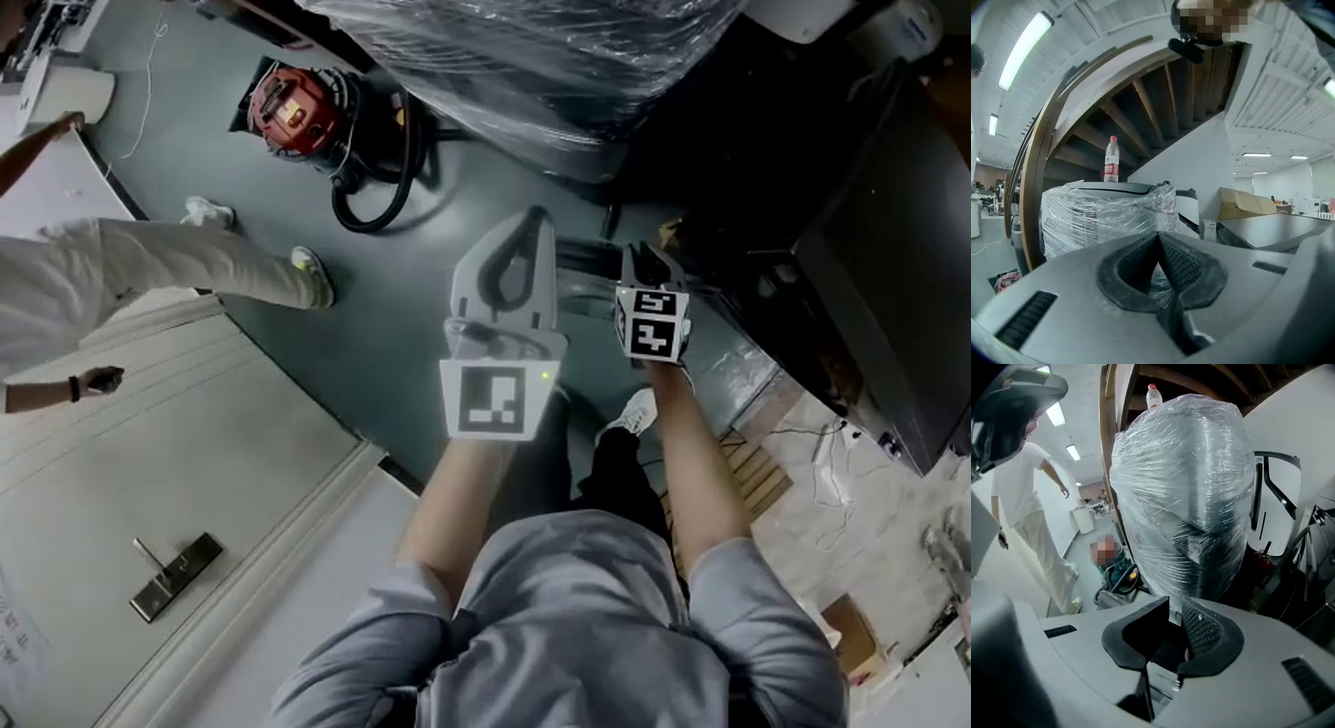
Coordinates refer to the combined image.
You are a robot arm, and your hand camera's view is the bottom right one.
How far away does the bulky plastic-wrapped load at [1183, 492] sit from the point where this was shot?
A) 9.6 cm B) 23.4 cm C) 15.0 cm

B)

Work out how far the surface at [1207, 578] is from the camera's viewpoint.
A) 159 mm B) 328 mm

B)

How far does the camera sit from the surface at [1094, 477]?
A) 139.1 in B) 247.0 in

A)

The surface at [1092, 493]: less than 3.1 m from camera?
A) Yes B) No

B)

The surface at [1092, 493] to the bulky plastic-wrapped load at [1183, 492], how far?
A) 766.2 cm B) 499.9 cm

B)

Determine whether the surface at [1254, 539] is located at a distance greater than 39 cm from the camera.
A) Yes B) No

A)

